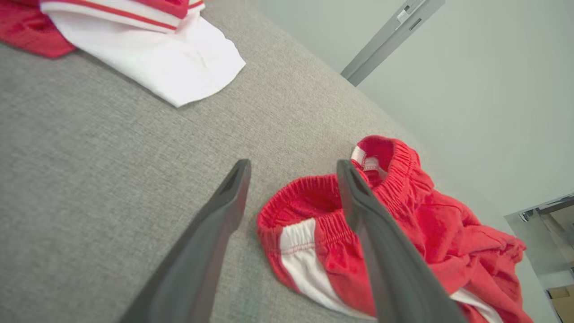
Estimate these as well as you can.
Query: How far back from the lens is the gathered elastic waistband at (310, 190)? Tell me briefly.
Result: Roughly 15.6cm.
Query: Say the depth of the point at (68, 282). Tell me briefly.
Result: 9.2cm.
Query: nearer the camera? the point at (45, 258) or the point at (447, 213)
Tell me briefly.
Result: The point at (45, 258), it seems.
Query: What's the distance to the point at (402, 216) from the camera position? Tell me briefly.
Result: Somewhere near 16.4cm.
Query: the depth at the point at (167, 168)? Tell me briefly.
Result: Around 13.4cm.
